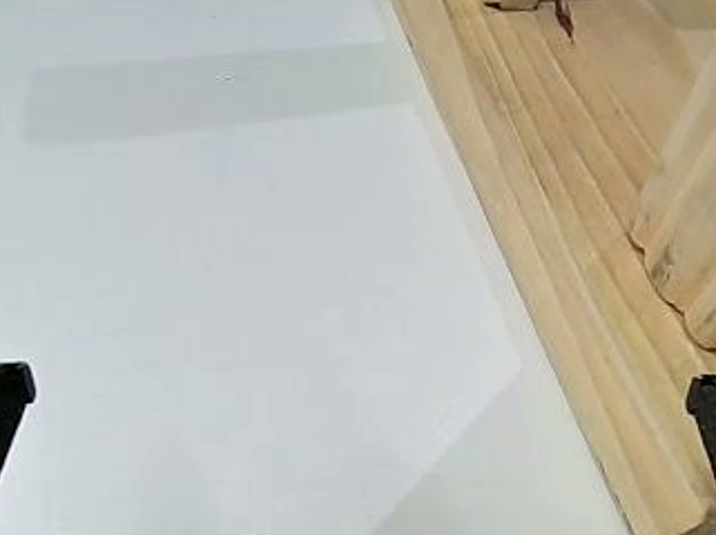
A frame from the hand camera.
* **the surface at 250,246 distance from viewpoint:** 18.3 centimetres
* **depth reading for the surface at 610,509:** 13.7 centimetres
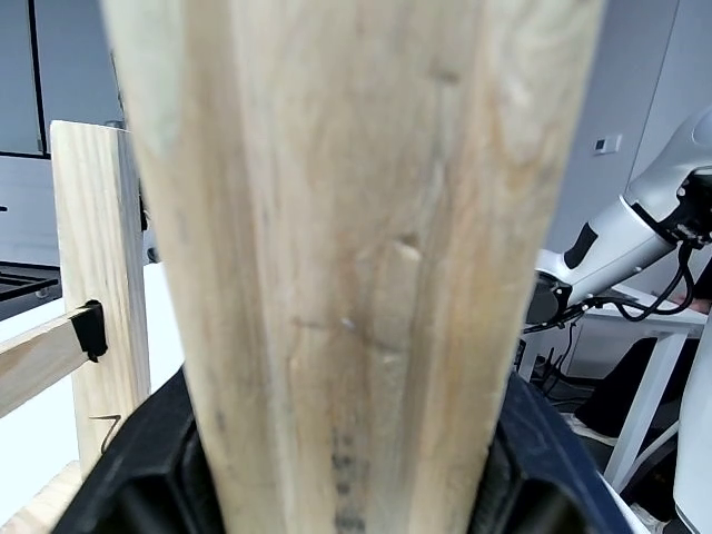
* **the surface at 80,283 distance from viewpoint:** 18.3 centimetres
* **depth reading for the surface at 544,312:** 35.6 centimetres
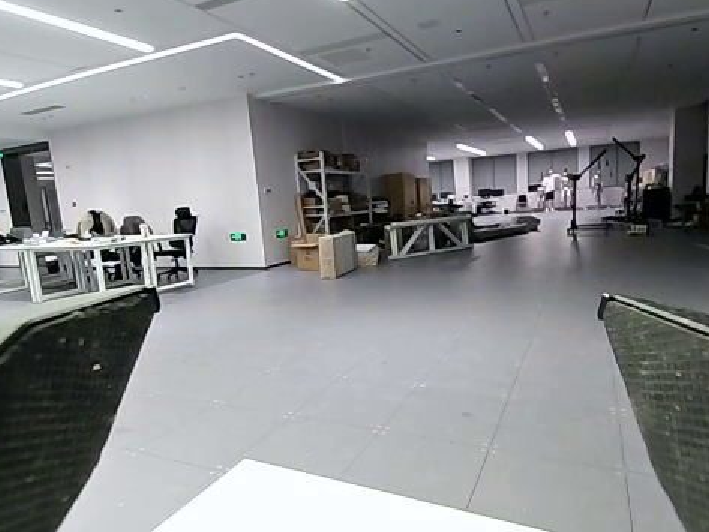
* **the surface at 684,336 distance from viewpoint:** 6.8 centimetres
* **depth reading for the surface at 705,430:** 6.4 centimetres
